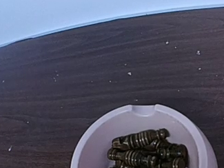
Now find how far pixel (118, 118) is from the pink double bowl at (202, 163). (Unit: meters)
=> 0.11m
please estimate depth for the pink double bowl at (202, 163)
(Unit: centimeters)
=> 19cm
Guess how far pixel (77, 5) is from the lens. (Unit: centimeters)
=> 50cm
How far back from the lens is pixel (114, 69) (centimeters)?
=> 38cm
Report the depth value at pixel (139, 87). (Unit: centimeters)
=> 34cm
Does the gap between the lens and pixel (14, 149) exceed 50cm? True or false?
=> False
